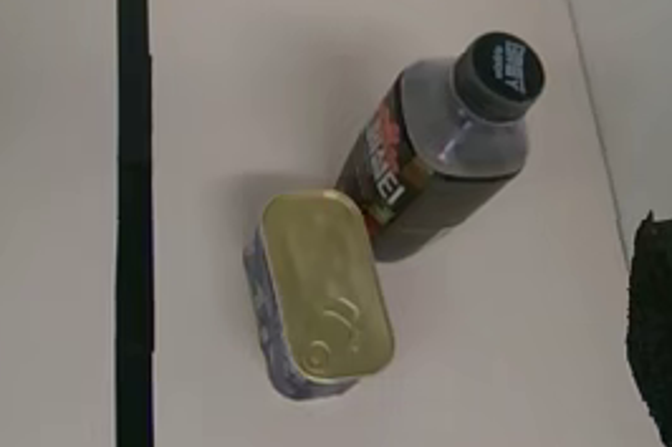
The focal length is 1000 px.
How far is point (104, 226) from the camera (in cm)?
52.5
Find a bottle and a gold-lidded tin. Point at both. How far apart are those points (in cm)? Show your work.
Bottle: at (440, 147), depth ≈ 46.7 cm
Gold-lidded tin: at (309, 261), depth ≈ 50.3 cm
Difference in the image plane ≈ 8.5 cm
Depth difference = 50.3 - 46.7 = 3.6 cm
Distance = √(difference in the image plane² + depth difference²) = √(8.5² + 3.6²) = 9.2 cm
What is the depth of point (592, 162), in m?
0.669
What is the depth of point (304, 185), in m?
0.579
